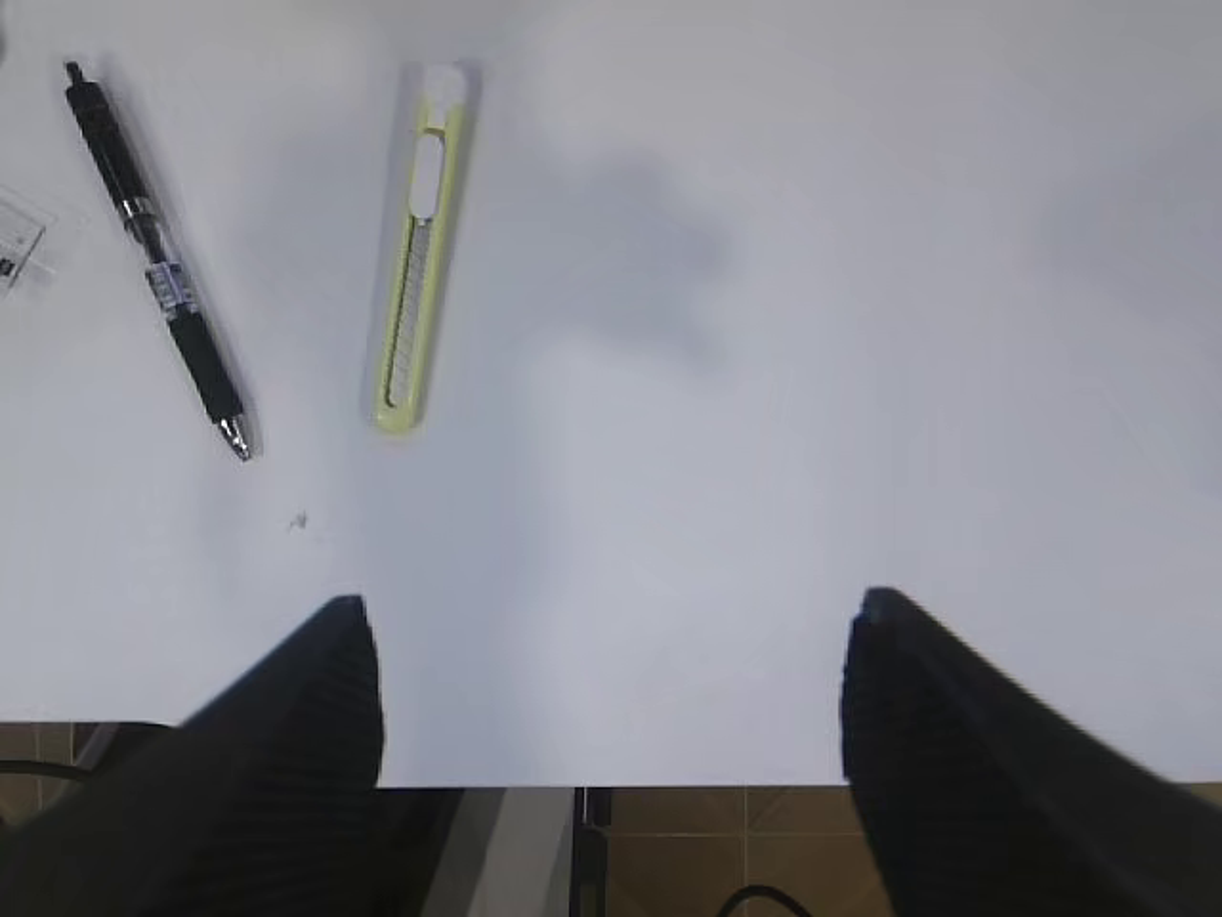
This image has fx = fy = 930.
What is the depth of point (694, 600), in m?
0.34
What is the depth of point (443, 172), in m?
0.32
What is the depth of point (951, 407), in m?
0.33
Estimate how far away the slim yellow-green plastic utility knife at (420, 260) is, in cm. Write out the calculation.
Actual span ≈ 12.7 cm
Edges: (394, 433), (450, 65)
Span in the image = √((450 − 394)² + (433 − 65)²) = 372 px
Depth = focal length × actual span ÷ span in the image = 930 × 12.7 ÷ 372 = 31.8 cm
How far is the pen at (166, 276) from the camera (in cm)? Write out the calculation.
Actual span ≈ 14.5 cm
Edges: (70, 61), (247, 457)
Span in the image = √((247 − 70)² + (457 − 61)²) = 434 px
Depth = focal length × actual span ÷ span in the image = 930 × 14.5 ÷ 434 = 31.1 cm
